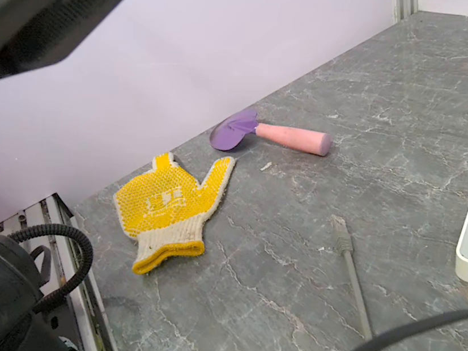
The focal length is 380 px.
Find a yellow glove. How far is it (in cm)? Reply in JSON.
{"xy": [166, 206], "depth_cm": 45.7}
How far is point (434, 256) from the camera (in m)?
0.32
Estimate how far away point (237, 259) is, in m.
0.38
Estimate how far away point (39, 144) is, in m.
0.53
